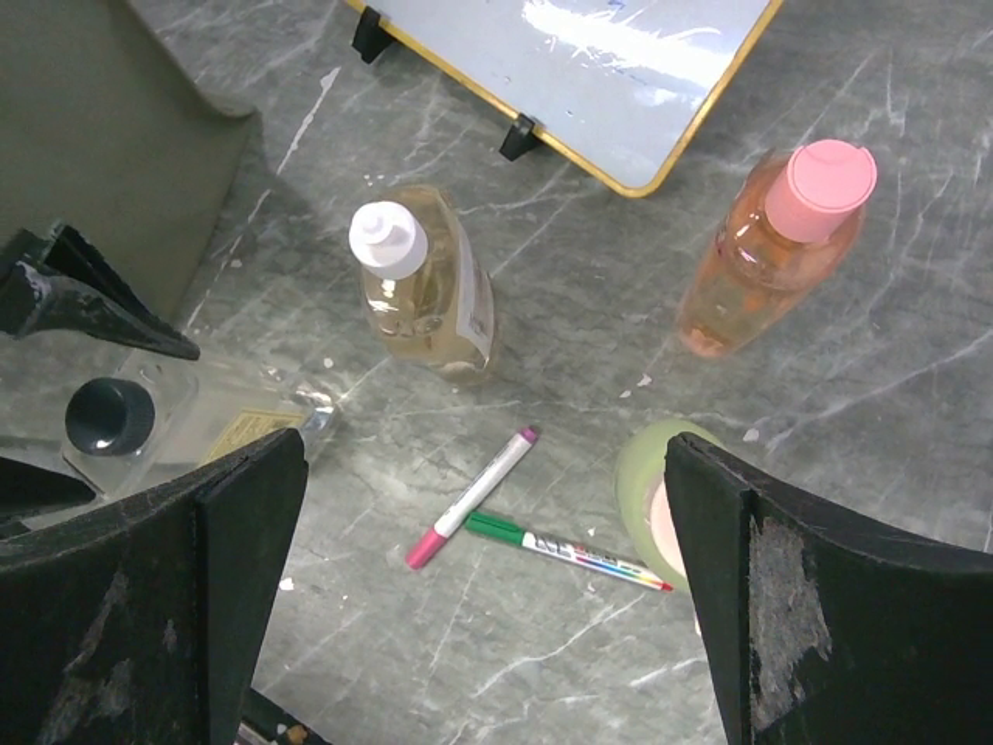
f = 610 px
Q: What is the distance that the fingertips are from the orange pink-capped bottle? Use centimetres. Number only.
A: 16.0
